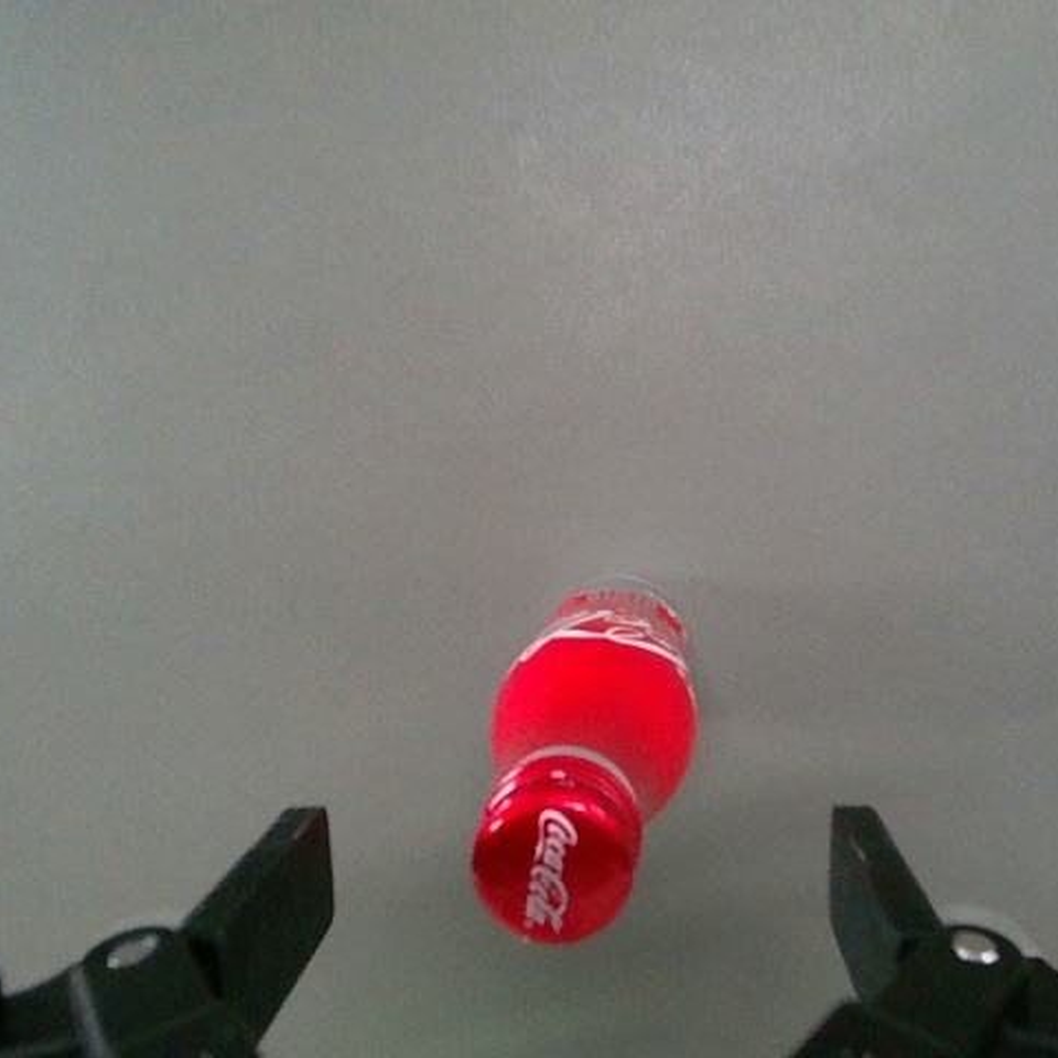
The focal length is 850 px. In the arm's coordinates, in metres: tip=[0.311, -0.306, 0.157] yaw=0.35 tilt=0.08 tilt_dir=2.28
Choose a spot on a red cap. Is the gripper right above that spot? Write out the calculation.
Red cap: pixel (558, 836)
Where the gripper would land: (571, 822)
Gap right in the picture: about 0.001 m
Gap up in the picture: about 0.007 m
Picture right, in the arm's axes = (cos(yaw), sin(yaw)) = (cos(0.35), sin(0.35)) = (0.939, 0.343)
Picture up, in the arm's axes = (-sin(yaw), cos(yaw)) = (-0.343, 0.939)
Move = gap right * picture right + gap up * picture up = 0.001 * (0.939, 0.343) + 0.007 * (-0.343, 0.939) = (-0.001, 0.007) m
New position = tip + move = (0.311, -0.306) + (-0.001, 0.007) = (0.310, -0.299) m
Distance to move = sqrt((-0.001)^2 + 0.007^2) = 0.007 m
Lined up (within 0.02 m)? 0.007 < 0.02, so yes
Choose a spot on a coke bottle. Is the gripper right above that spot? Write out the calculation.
Coke bottle: pixel (594, 715)
Where the gripper would land: (571, 822)
Gap right in the picture: about 0.003 m
Gap up in the picture: about 0.015 m
Picture right, in the arm's axes = (cos(yaw), sin(yaw)) = (cos(0.35), sin(0.35)) = (0.939, 0.343)
Picture up, in the arm's axes = (-sin(yaw), cos(yaw)) = (-0.343, 0.939)
Move = gap right * picture right + gap up * picture up = 0.003 * (0.939, 0.343) + 0.015 * (-0.343, 0.939) = (-0.002, 0.015) m
New position = tip + move = (0.311, -0.306) + (-0.002, 0.015) = (0.309, -0.291) m
Distance to move = sqrt((-0.002)^2 + 0.015^2) = 0.015 m
Lined up (within 0.02 m)? 0.015 < 0.02, so yes
